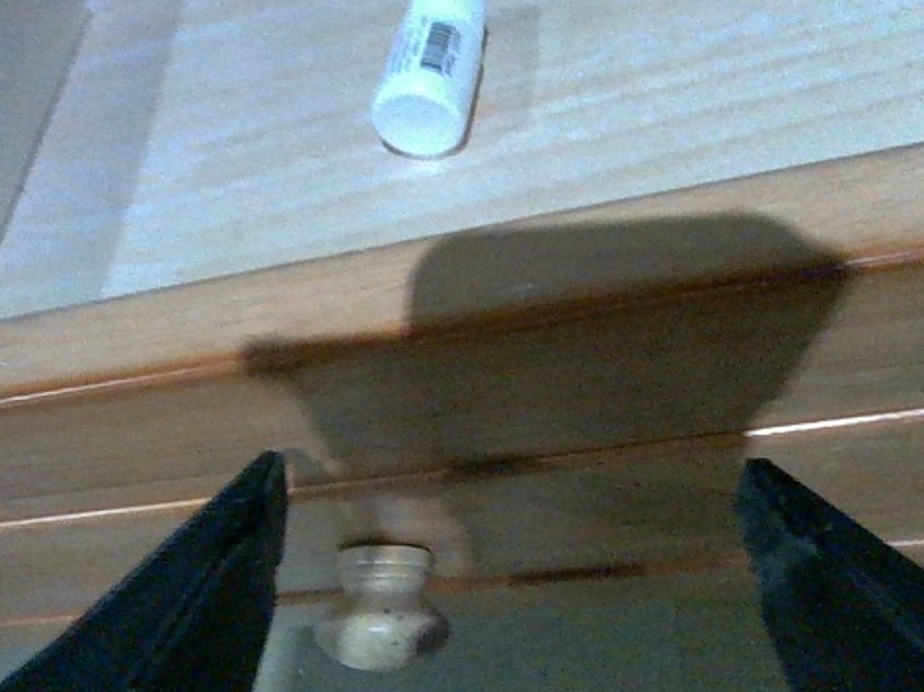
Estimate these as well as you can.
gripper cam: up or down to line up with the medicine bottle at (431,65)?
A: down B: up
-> B
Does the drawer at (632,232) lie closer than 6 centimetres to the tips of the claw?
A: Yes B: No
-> A
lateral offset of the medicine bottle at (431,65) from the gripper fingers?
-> left 1.0 centimetres
